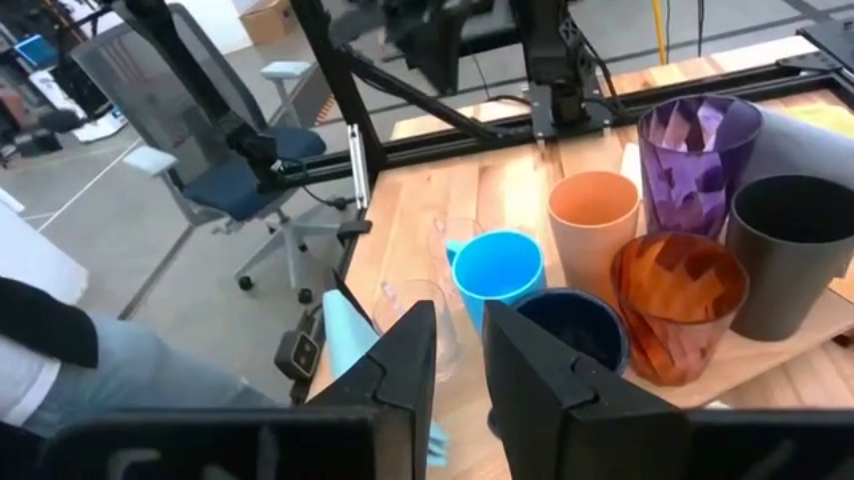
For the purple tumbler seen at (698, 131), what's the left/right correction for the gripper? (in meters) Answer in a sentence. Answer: The horizontal offset in the image from the tool tip to the purple tumbler seen at (698, 131) is 0.25 m right.
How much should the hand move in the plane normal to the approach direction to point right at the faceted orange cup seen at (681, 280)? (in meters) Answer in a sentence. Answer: In the gripper's own frame, pointing the fingers straight at the faceted orange cup seen at (681, 280) calls for a shift of 0.20 m right and 0.10 m down.
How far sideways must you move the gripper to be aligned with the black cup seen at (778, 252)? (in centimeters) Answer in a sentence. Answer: Centering the tool tip on the black cup seen at (778, 252) calls for a sideways translation of 24 cm right.
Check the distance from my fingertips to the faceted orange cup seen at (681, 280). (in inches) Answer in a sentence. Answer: The faceted orange cup seen at (681, 280) lies roughly 13 in from the fingertips.
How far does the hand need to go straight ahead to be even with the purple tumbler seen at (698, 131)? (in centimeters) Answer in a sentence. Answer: Ignoring sideways offset, the purple tumbler seen at (698, 131) is ahead of the fingertips along the gripper's axis by 32 cm.
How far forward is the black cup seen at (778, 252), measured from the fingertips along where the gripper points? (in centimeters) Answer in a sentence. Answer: Looking down the gripper's axis, the fingertips are behind the black cup seen at (778, 252) by 18 cm.
